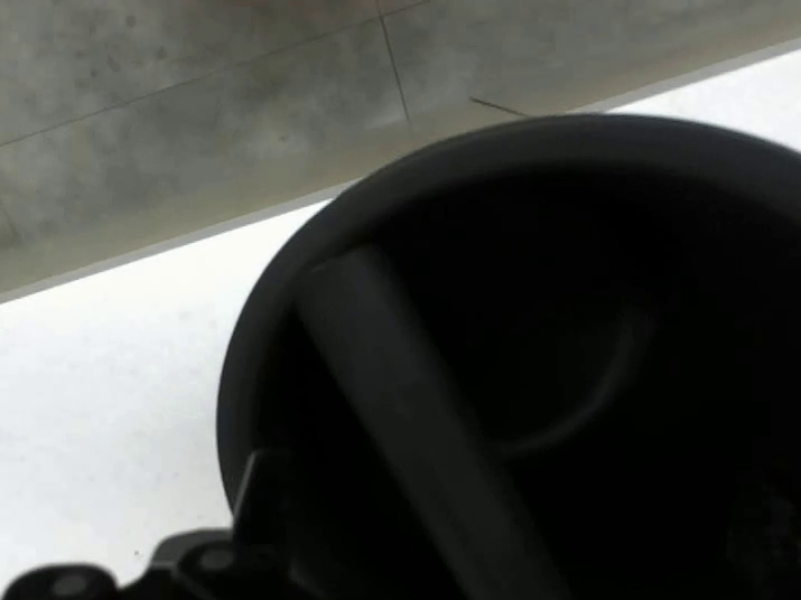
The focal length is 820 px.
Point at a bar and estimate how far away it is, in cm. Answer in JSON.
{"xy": [441, 452], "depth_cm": 20.3}
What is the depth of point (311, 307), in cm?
19.3
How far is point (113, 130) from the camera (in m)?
1.162
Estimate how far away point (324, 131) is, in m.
1.150
